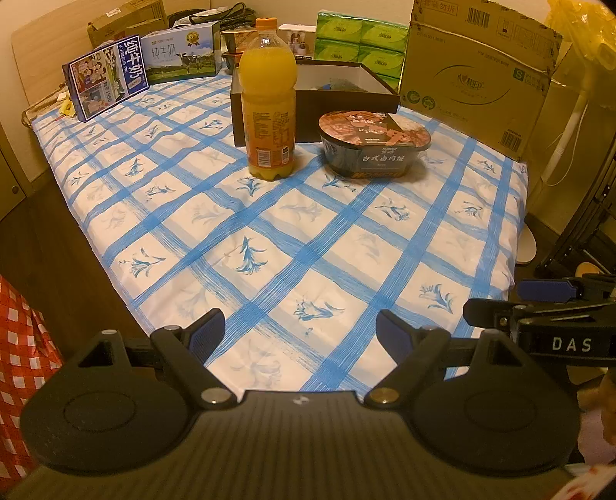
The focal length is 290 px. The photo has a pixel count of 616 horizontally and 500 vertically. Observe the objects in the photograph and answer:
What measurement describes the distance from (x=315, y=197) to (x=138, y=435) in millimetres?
445

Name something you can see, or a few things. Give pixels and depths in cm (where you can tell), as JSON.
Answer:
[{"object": "large cardboard box", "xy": [481, 73], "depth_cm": 52.4}, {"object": "red checked bag", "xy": [19, 346]}, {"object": "checked cloth", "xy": [308, 231], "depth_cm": 41.9}, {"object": "orange juice bottle", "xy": [268, 112], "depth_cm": 39.7}, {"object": "open dark box", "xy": [339, 90], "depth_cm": 49.1}, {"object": "dark instant-meal bowl", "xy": [375, 144], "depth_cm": 43.3}]

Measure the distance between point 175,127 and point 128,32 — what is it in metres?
0.97

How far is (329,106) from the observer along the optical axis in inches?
20.09

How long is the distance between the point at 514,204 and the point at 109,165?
0.88 metres

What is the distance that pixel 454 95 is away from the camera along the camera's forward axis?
0.62 meters

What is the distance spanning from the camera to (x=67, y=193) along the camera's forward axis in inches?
18.72

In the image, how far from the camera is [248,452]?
43mm

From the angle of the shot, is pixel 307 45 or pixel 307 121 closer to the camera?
pixel 307 121

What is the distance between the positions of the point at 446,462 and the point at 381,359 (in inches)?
11.21

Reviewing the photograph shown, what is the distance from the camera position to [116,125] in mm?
648

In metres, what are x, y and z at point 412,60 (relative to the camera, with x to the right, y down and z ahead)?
(0.312, -0.509, 0.633)

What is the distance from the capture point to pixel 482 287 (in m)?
0.36

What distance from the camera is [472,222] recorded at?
445mm

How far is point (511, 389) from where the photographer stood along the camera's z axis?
0.168 feet

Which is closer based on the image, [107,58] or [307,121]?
[307,121]

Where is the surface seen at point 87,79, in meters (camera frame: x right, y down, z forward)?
(-0.674, -0.524, 0.608)

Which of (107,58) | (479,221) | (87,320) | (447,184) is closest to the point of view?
(479,221)
